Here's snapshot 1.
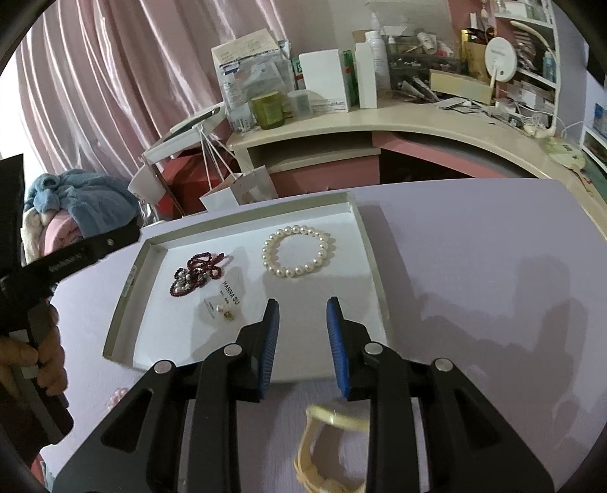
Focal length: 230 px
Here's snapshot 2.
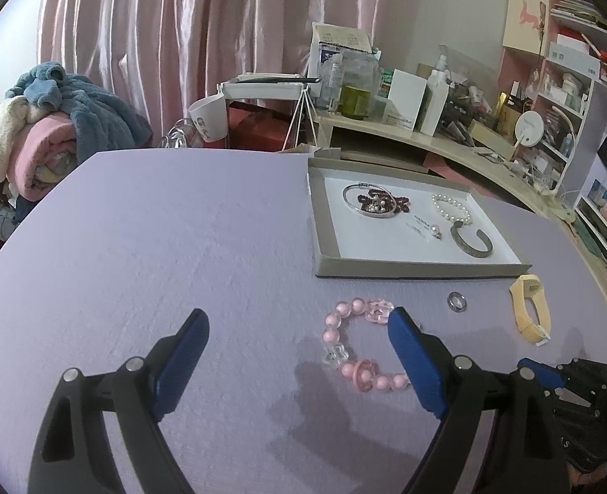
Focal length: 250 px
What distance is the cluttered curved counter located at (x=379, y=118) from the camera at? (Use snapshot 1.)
From where the picture was taken, the cluttered curved counter located at (x=379, y=118) is about 20.0 inches away.

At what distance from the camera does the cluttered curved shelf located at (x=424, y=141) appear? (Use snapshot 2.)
The cluttered curved shelf located at (x=424, y=141) sits 26.5 inches from the camera.

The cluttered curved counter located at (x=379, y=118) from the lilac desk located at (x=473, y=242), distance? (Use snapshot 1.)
Straight-line distance, the cluttered curved counter located at (x=379, y=118) to the lilac desk located at (x=473, y=242): 17.5 inches.

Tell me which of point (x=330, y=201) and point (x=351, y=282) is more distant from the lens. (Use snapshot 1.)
Of point (x=330, y=201) and point (x=351, y=282), the more remote from the camera is point (x=330, y=201).

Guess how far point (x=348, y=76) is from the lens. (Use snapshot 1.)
Point (x=348, y=76) has a depth from the camera of 20.0 inches.

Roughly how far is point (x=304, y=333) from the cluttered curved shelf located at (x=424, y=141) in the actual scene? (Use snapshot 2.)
The distance from point (x=304, y=333) to the cluttered curved shelf located at (x=424, y=141) is 28.7 inches.

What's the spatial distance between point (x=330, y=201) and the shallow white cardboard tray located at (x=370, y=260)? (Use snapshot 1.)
Straight-line distance, point (x=330, y=201) to the shallow white cardboard tray located at (x=370, y=260): 3.7 inches.

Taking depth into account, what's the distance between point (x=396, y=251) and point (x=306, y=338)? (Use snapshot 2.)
In the real scene, point (x=396, y=251) and point (x=306, y=338) are separated by 5.6 inches, point to point.

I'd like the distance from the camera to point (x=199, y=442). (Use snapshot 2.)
From the lens, point (x=199, y=442) is about 4.5 inches away.

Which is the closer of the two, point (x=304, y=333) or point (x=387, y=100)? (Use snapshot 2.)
Out of point (x=304, y=333) and point (x=387, y=100), closest to the camera is point (x=304, y=333).

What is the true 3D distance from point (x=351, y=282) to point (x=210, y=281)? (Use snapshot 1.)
The Euclidean distance from point (x=351, y=282) to point (x=210, y=281) measures 6.0 inches.

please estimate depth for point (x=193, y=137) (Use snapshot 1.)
Point (x=193, y=137) lies at roughly 19.6 inches from the camera.

